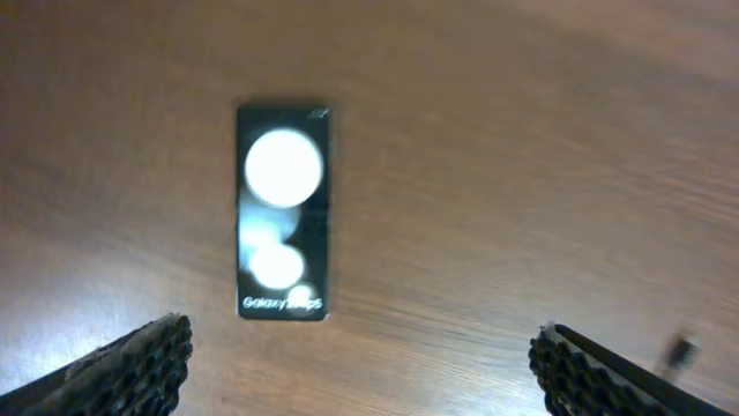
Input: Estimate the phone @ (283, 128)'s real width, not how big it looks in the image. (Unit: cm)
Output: Something like 7.1 cm.
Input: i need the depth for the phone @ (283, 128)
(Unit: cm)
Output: Estimated at 28.7 cm.
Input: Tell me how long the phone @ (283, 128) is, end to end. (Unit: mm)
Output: Around 171 mm long.
